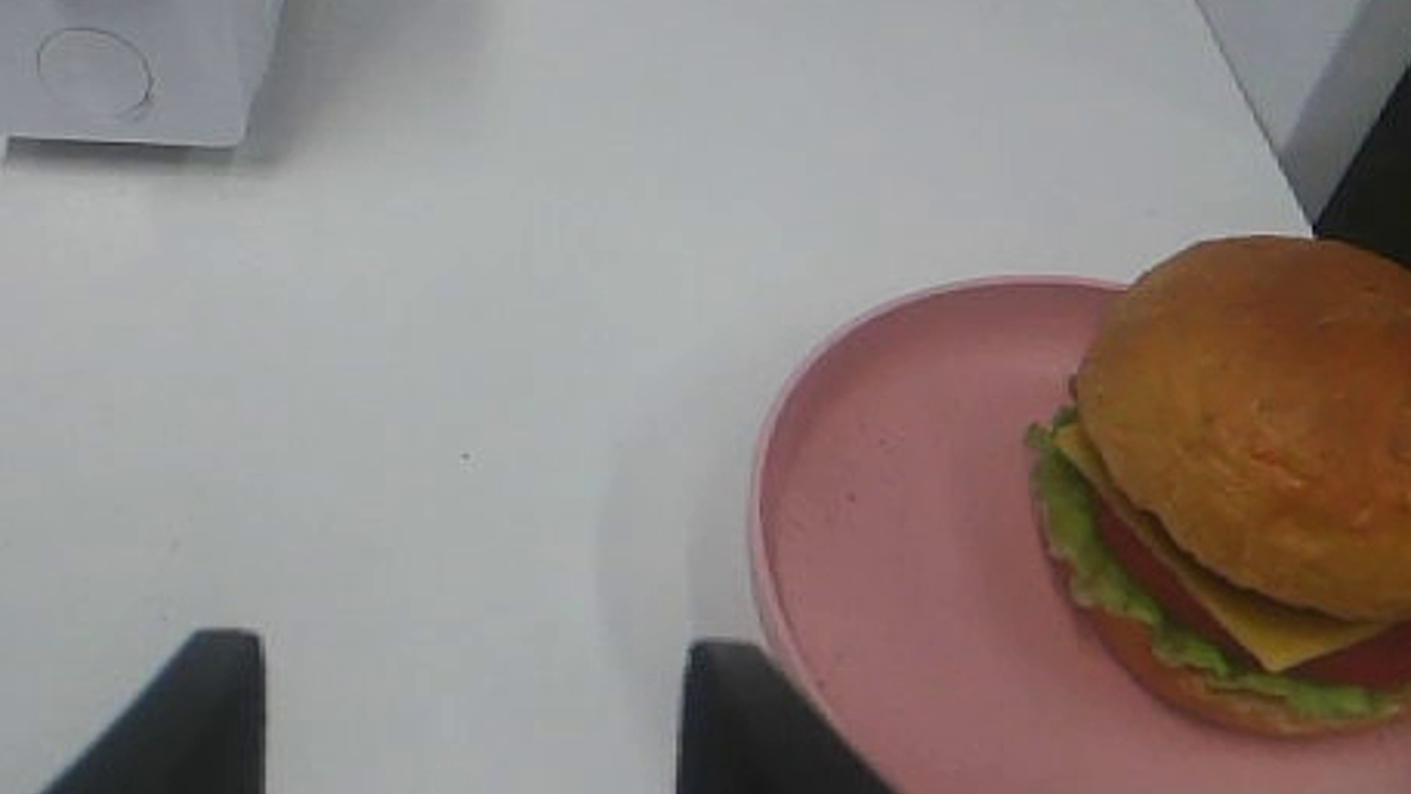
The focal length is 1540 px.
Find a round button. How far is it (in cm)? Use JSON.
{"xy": [91, 66], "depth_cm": 46.4}
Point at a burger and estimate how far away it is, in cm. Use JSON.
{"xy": [1258, 461], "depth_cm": 34.2}
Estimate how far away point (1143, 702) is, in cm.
38.5
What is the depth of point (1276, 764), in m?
0.37
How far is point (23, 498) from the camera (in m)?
0.41
